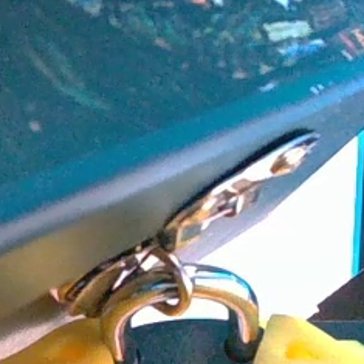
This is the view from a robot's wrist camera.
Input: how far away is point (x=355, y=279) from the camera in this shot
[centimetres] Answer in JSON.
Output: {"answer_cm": 18.6}
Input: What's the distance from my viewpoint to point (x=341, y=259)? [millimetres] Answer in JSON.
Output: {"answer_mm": 617}
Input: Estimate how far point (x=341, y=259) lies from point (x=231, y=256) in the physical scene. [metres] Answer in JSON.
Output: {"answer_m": 0.259}
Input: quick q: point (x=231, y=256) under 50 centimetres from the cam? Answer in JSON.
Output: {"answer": true}
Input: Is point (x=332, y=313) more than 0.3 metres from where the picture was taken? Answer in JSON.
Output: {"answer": false}
